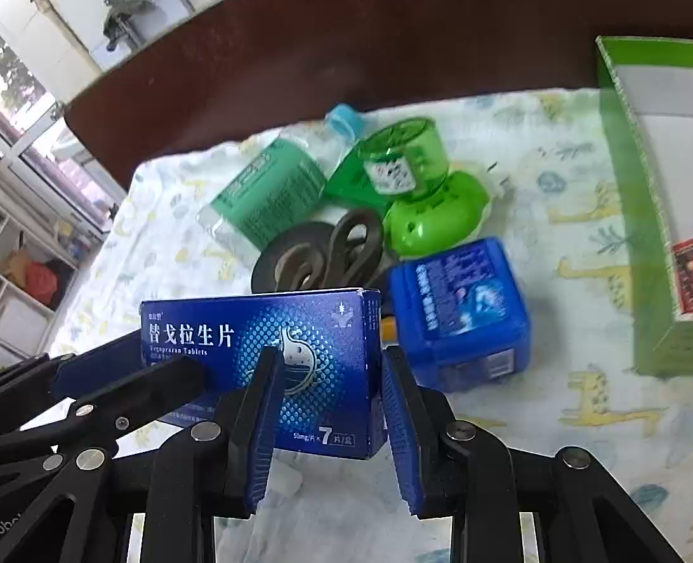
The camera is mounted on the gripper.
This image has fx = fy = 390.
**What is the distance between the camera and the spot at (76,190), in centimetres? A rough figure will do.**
187cm

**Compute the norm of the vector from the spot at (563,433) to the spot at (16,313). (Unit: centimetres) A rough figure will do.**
247cm

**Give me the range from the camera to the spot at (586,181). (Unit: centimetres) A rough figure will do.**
22cm

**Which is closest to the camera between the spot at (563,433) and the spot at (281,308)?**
The spot at (281,308)

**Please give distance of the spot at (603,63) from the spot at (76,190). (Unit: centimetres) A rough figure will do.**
248cm

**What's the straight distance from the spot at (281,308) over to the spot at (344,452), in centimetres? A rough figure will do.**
5cm

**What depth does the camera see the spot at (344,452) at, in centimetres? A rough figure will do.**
12cm

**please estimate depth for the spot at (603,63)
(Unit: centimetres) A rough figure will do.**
18cm

